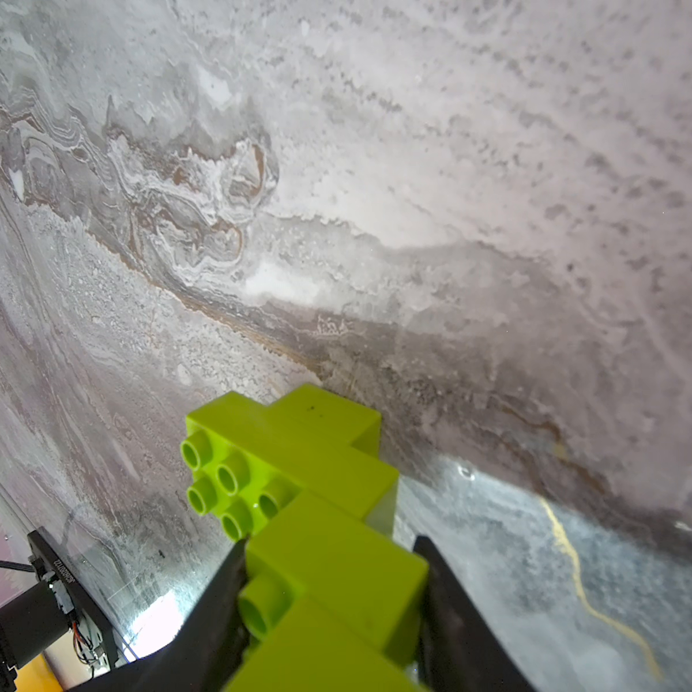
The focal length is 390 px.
Give the along-axis distance from the fingertip plane to the stepped lego assembly located at (300, 456).
0.017 m.
Looking at the wrist feed, should the fingers be moved up or down to point at the stepped lego assembly located at (300, 456)?
a: up
b: down
a
